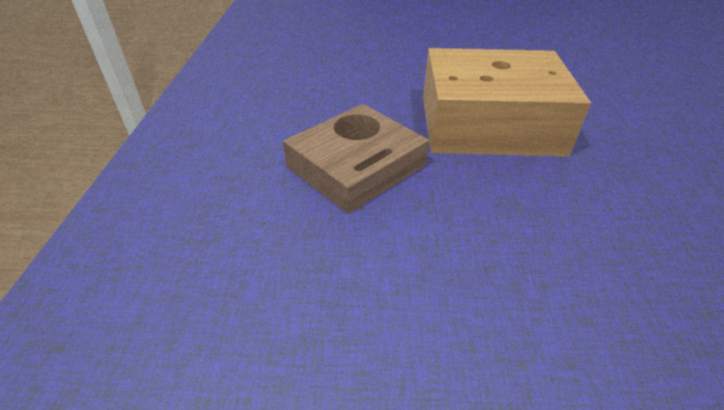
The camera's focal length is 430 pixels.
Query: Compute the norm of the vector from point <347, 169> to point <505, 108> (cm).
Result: about 12.4 centimeters
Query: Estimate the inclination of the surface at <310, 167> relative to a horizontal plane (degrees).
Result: about 90°
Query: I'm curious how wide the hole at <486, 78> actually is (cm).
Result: about 1.1 centimeters
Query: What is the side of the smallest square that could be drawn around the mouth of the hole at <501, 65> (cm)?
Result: about 1.5 centimeters
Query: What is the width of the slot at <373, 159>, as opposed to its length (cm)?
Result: about 0.7 centimeters
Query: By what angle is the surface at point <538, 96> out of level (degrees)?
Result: about 0°
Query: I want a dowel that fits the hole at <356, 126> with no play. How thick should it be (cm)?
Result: about 3.5 centimeters
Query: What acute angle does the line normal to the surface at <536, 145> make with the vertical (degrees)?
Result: about 90°
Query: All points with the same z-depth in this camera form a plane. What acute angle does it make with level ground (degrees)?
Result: about 47°
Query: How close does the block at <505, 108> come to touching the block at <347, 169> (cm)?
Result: about 1.5 centimeters
